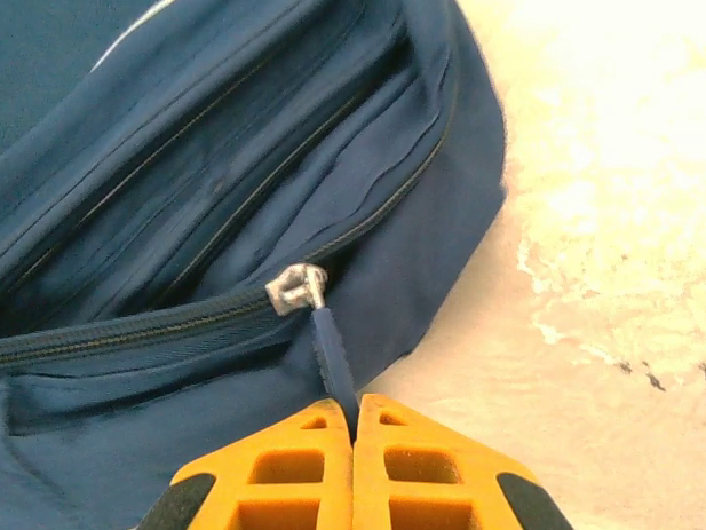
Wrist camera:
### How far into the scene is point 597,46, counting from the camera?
roughly 19.6 centimeters

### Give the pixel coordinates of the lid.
not found

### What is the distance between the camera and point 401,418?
roughly 8.2 centimeters

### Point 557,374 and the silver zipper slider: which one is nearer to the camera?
the silver zipper slider

